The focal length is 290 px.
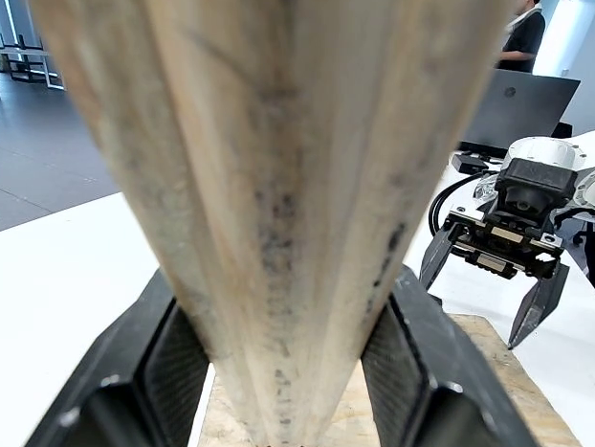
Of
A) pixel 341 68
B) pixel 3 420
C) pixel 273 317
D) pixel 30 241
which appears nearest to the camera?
pixel 341 68

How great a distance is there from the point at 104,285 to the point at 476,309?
382 millimetres

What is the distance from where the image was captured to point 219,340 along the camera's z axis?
64mm

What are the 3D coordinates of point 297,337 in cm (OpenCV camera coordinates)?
(0.0, 2.5, 6.1)

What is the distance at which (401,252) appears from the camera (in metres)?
0.053

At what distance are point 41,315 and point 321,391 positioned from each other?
0.265m

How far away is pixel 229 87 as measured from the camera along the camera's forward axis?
0.033m

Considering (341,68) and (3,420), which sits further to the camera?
(3,420)

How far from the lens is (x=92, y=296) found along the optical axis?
0.838 feet

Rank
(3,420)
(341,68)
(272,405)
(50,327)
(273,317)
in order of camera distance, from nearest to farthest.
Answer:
(341,68) < (273,317) < (272,405) < (3,420) < (50,327)

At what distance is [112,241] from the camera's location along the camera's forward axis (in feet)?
1.074

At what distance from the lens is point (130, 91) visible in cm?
3.5

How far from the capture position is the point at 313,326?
60 mm

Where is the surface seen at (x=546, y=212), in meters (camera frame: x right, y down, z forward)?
(0.192, -0.009, 0.227)

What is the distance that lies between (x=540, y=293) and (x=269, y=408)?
0.780 feet

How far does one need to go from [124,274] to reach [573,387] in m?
0.422

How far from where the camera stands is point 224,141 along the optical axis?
0.122ft

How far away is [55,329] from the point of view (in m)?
0.221

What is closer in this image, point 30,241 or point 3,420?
point 3,420

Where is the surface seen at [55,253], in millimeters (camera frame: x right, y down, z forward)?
(-250, 31, 296)

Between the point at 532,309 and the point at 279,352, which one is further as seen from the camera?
the point at 532,309

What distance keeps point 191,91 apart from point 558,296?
0.293 m
